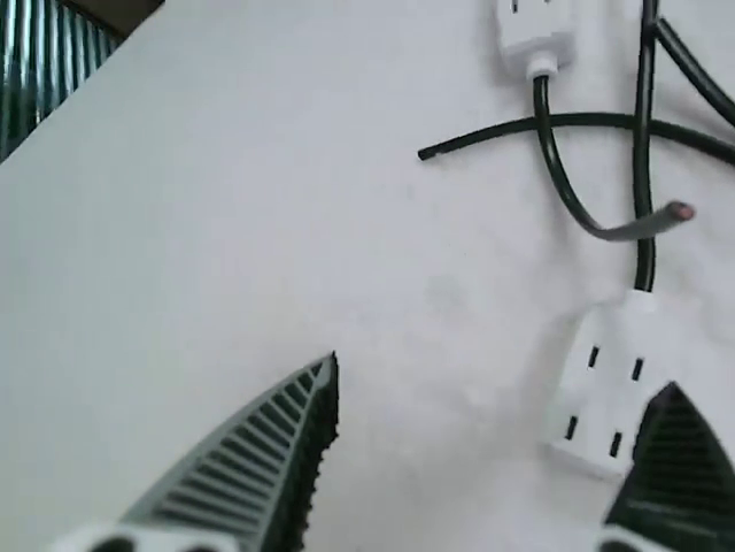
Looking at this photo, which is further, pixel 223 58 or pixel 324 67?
pixel 223 58

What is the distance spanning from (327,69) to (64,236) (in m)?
0.239

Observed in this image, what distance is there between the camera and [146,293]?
0.310m

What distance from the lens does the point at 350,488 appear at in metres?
0.204

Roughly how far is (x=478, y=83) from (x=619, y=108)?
2.38 inches

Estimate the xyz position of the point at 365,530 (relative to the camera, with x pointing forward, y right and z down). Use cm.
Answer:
(19.6, -0.1, 9.6)

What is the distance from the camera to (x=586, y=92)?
0.197m

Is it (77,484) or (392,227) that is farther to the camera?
(77,484)

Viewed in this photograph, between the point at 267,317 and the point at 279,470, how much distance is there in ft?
0.545

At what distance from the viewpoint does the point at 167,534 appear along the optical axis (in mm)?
76

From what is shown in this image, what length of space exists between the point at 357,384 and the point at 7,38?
0.742m

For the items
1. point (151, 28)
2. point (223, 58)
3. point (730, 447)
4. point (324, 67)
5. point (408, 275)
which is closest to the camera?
point (730, 447)

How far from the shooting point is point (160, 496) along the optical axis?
0.084 meters

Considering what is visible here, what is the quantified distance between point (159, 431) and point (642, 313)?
232mm

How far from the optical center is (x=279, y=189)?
0.273 metres

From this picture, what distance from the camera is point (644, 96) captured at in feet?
0.592

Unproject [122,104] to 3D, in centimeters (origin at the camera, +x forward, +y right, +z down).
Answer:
(39.0, -18.5, -12.9)

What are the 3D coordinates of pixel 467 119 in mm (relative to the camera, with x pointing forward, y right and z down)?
(222, 43, -67)

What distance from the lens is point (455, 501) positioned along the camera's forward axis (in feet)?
0.597

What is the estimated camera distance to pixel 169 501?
0.272 feet

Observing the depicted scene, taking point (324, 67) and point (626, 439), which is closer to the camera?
point (626, 439)

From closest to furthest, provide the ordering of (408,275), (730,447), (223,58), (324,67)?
1. (730,447)
2. (408,275)
3. (324,67)
4. (223,58)
